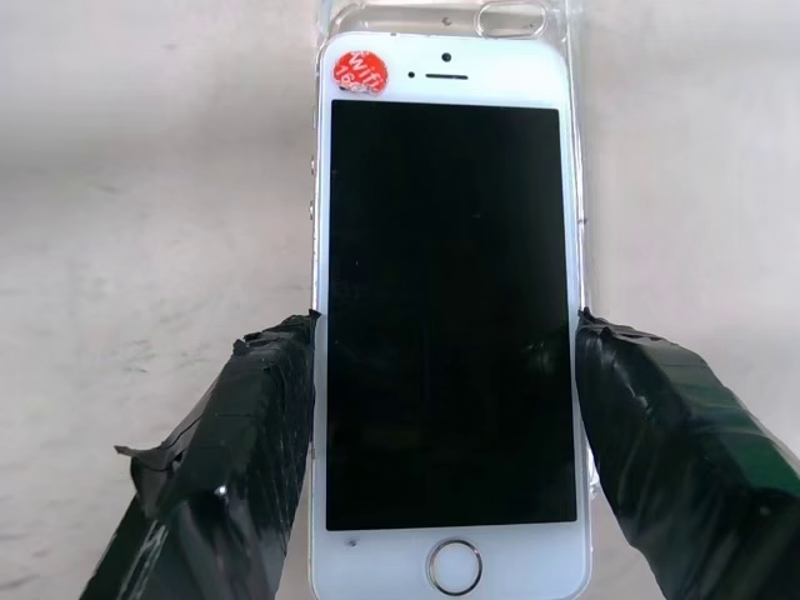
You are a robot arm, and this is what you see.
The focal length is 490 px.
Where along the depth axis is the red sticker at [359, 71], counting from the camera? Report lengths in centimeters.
10.6 centimeters
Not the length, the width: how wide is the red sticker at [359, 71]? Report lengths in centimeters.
1.1 centimeters
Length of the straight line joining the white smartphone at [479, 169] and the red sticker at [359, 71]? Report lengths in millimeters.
34 millimeters
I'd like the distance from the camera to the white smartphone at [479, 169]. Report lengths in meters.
0.106 meters
